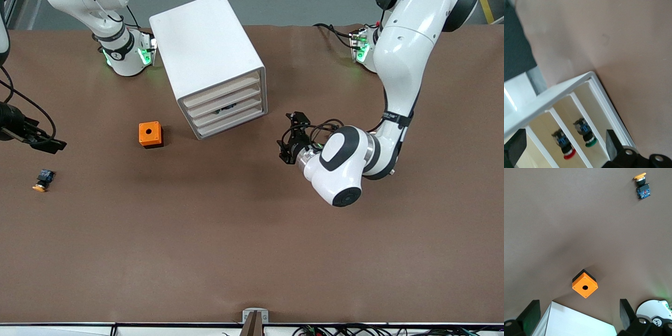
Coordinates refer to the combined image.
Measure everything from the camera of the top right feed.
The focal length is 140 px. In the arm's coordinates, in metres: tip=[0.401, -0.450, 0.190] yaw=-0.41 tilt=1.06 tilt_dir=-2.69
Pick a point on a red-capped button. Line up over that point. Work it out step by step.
Red-capped button: pixel (564, 146)
Where the gripper would land: (648, 66)
Offset right in the picture ≈ -0.061 m
Offset up in the picture ≈ -0.217 m
Picture right, in the arm's axes = (cos(yaw), sin(yaw)) = (cos(-0.41), sin(-0.41)) = (0.917, -0.399)
Picture up, in the arm's axes = (-sin(yaw), cos(yaw)) = (0.399, 0.917)
Move = offset right × picture right + offset up × picture up = -0.061 × (0.917, -0.399) + (-0.217) × (0.399, 0.917) = (-0.143, -0.175) m
New position = tip + move = (0.401, -0.450) + (-0.143, -0.175) = (0.258, -0.625) m
Length of the move = √((-0.143)² + (-0.175)²) = 0.226 m
Already lined up (within 0.02 m)? 0.226 ≥ 0.02, so no
